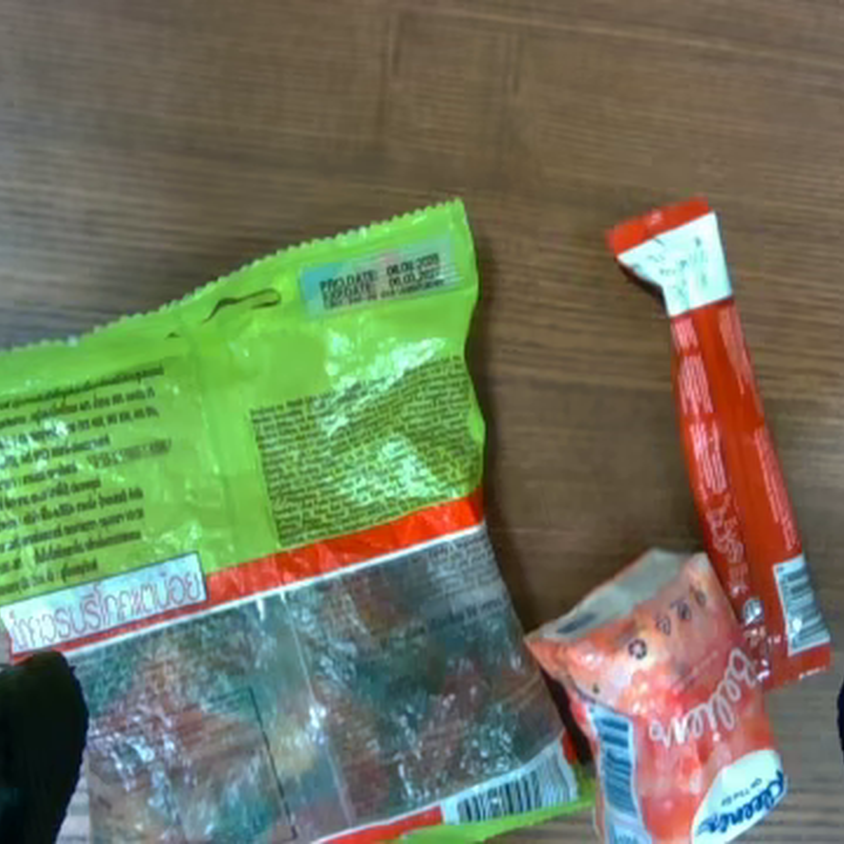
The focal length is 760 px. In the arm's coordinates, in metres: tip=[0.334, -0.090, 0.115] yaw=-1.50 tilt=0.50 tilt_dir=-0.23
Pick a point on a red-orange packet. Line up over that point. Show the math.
Red-orange packet: pixel (664, 244)
Where the gripper would land: (399, 563)
Offset right in the image ≈ 0.076 m
Offset up in the image ≈ 0.089 m
Image right, in the arm's axes = (cos(yaw), sin(yaw)) = (cos(-1.50), sin(-1.50)) = (0.071, -0.997)
Image up, in the arm's axes = (-sin(yaw), cos(yaw)) = (0.997, 0.071)
Move = offset right × image right + offset up × image up = 0.076 × (0.071, -0.997) + 0.089 × (0.997, 0.071) = (0.094, -0.069) m
Goal = tip + move = (0.334, -0.090) + (0.094, -0.069) = (0.428, -0.159) m
Distance to move = √(0.094² + (-0.069)²) = 0.117 m
Lined up already (within 0.02 m)? 0.117 ≥ 0.02, so no
